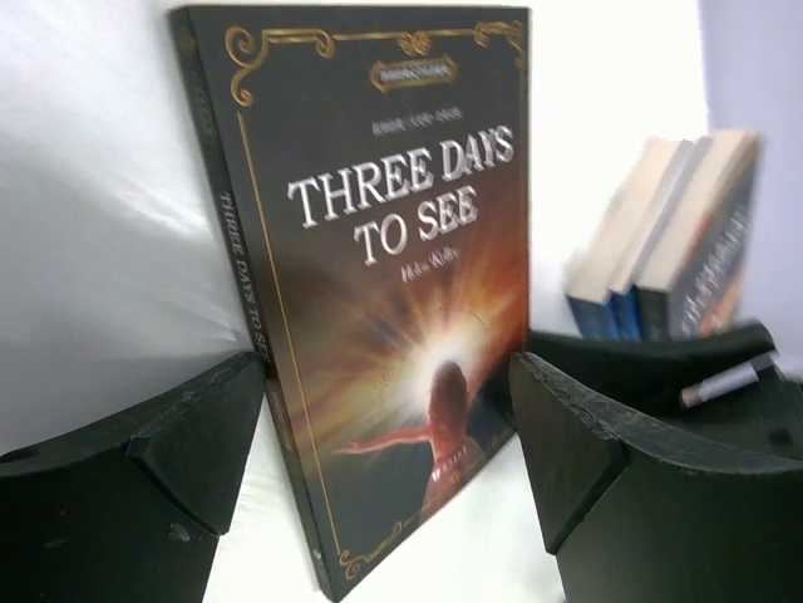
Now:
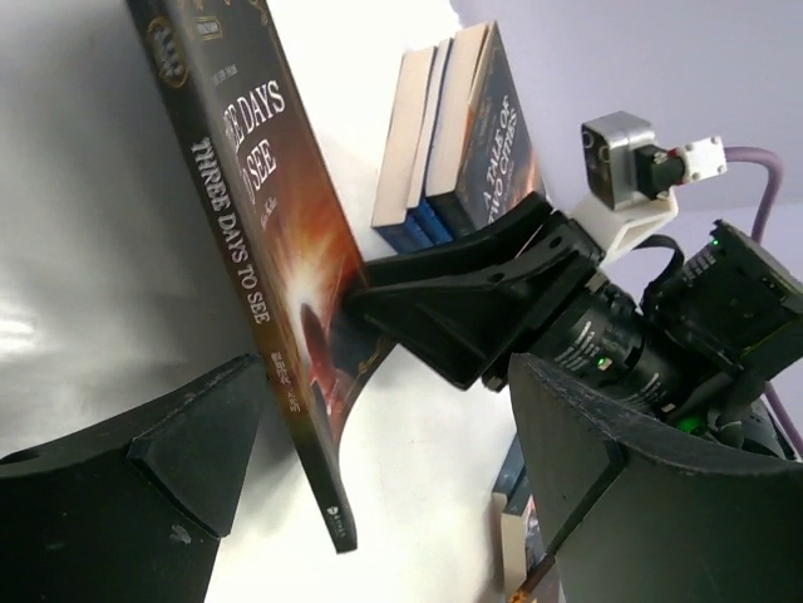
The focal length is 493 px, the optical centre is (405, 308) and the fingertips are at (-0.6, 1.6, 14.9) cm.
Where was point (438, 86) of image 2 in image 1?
[676, 180]
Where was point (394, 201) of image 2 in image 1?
[597, 279]
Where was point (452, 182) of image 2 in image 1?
[663, 280]
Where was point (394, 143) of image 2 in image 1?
[617, 225]
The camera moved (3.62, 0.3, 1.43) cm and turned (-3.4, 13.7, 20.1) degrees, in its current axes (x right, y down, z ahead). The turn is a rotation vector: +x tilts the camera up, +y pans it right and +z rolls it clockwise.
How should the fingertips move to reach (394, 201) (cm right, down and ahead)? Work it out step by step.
In image 1: (597, 279)
Lens distortion: small
Without the rotation = (597, 279) rotated by (3.4, -13.7, -20.1) degrees = (449, 211)
Shift in x = 449 - 394 = 55 px
Pixels from centre = 449 - 405 = 44 px
Depth = (focal length * move right - pixels from centre * move ahead) / shift = (493 * 3.62 - 44 * 1.43) / 55 = (1784.66 - 62.92) / 55 = 1721.74 / 55 = 31.3 cm
Right of the camera = (x - centre x) * depth / focal length = (394 - 405) * 31.3 / 493 = -0.7 cm
Down from the camera = (y - centre y) * depth / focal length = (201 - 308) * 31.3 / 493 = -6.8 cm
From the fingertips = (right, down, depth) - fingertips = (-0.7, -6.8, 31.3) - (-0.6, 1.6, 14.9) = (-0.1, -8.4, 16.4) cm
Between the fingers? no
